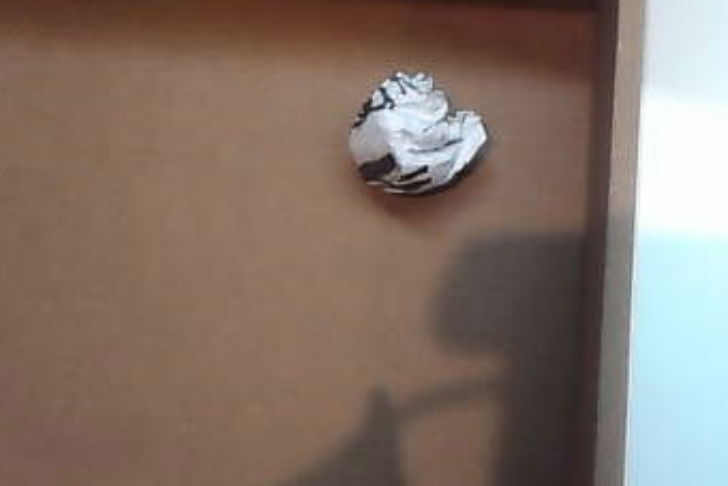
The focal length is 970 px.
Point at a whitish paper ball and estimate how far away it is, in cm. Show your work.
Position in the image: (407, 148)
Edges: (367, 103), (457, 176)
Span in the image = √((457 − 367)² + (176 − 103)²) = 116 px
Physical span ≈ 2.8 cm
Depth = focal length × physical span / span in the image = 970 × 2.8 / 116 = 23.4 cm
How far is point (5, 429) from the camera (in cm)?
23.7
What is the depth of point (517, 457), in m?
0.226
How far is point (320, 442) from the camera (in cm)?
23.1
